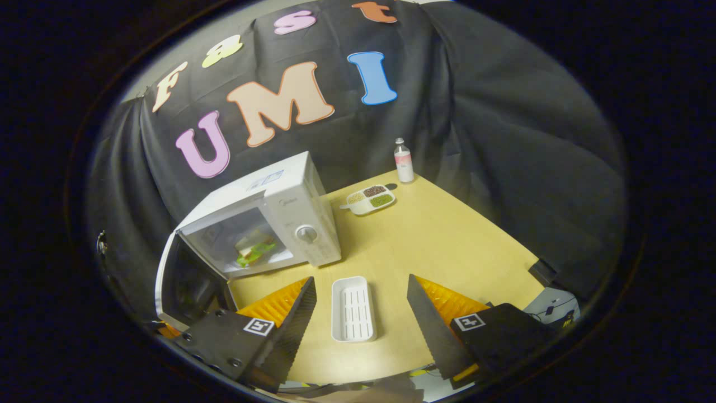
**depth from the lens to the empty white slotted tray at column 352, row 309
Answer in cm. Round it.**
28

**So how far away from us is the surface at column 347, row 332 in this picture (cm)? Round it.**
24

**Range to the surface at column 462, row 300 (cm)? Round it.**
9

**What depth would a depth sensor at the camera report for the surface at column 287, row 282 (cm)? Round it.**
38

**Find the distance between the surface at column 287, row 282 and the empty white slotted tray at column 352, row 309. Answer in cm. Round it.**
20

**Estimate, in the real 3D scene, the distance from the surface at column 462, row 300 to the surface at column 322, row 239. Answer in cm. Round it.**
30

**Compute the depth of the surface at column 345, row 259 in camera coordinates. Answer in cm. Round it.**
41

